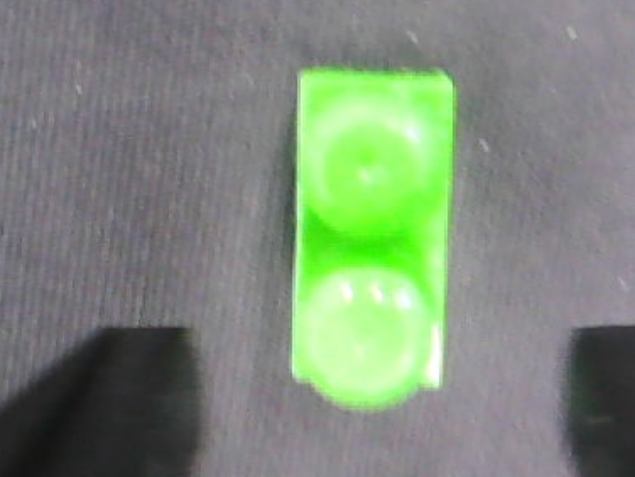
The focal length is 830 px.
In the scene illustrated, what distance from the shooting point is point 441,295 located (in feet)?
0.536

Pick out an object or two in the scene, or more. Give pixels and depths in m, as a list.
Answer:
- vivid green brick (370, 235): 0.157 m

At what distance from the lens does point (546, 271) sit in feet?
0.619

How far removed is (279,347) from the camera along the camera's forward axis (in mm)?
203

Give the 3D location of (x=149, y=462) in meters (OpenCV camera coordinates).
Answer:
(-0.016, 0.022, 0.087)

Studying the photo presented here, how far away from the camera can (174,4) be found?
0.600 ft

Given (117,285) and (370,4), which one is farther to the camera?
(117,285)

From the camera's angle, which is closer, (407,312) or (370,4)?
(407,312)

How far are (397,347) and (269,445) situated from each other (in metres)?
0.062

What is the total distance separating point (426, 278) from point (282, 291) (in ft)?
0.174

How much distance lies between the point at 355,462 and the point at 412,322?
6.4 cm

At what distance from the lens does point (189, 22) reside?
0.602 feet

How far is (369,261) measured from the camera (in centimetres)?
15.6

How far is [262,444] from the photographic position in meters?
0.201

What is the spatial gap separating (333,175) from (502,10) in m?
0.058

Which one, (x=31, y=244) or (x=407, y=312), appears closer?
(x=407, y=312)

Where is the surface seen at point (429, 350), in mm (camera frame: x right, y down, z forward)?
(21, 20, 156)

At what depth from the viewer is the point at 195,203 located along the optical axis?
19.1cm
